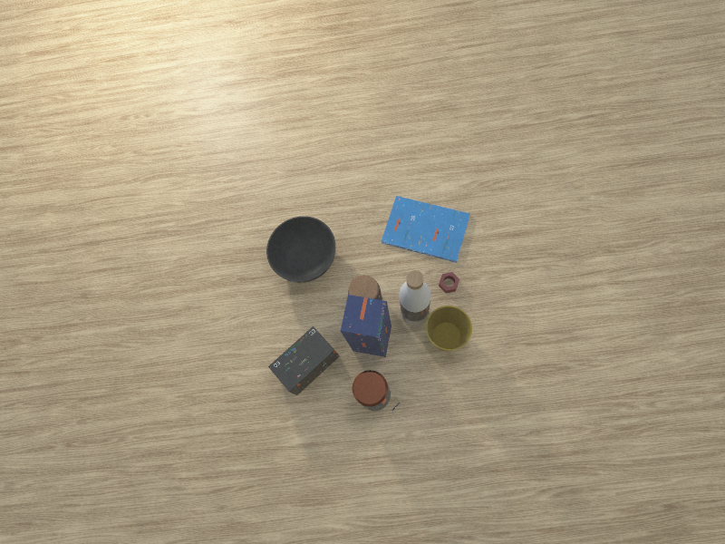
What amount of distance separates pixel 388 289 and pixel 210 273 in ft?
1.348

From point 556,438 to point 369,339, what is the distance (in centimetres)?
42.3

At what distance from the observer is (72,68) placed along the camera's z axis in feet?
4.674

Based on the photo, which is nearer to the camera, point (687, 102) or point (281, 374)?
point (281, 374)

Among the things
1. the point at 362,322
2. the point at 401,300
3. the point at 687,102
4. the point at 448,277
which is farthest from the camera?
the point at 687,102

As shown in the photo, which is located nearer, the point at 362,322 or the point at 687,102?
the point at 362,322

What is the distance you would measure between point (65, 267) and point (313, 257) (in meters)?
0.597

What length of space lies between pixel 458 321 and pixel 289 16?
960mm

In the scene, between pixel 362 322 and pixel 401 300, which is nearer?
pixel 362 322

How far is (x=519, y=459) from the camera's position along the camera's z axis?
992 millimetres

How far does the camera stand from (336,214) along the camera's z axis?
1200 millimetres

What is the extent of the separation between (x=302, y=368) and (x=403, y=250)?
1.140 ft

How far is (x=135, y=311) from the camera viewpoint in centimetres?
116.9

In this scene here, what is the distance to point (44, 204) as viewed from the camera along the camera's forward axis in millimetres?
1288

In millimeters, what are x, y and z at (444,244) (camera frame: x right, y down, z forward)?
(182, -61, 1139)

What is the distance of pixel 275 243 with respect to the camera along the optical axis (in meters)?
1.145

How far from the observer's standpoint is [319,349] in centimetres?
102.6

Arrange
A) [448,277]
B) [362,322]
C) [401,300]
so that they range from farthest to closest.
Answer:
[448,277] → [401,300] → [362,322]

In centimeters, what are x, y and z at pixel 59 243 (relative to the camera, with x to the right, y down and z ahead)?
(-73.5, -6.9, 124.7)

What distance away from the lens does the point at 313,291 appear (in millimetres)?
1144

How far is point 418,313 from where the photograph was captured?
0.997 meters

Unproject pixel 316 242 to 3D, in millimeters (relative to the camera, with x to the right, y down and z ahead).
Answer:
(-104, -67, 1173)

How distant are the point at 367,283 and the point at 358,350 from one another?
0.473ft
